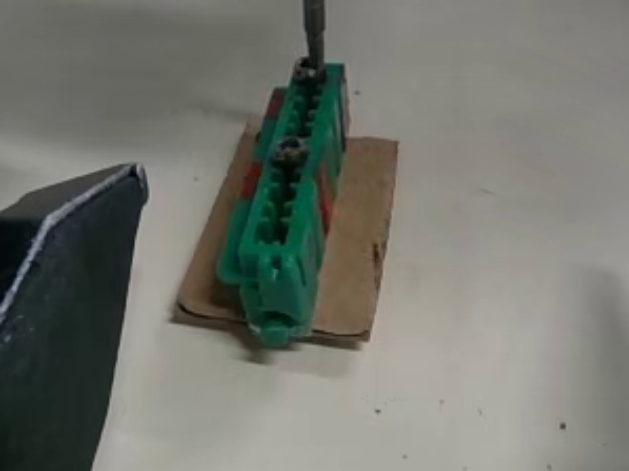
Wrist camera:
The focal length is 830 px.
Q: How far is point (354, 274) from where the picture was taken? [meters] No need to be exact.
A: 0.12 m
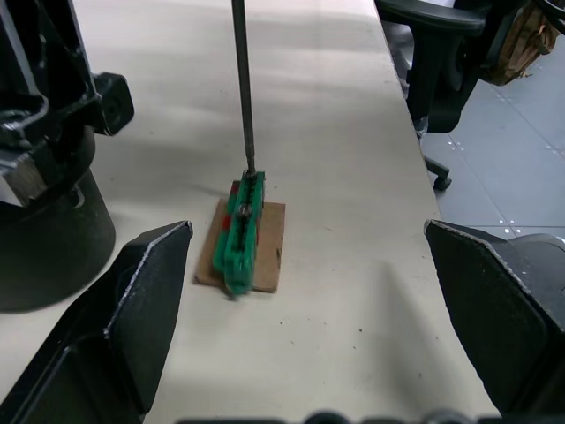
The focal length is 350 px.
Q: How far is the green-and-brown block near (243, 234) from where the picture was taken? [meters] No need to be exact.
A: 0.11 m
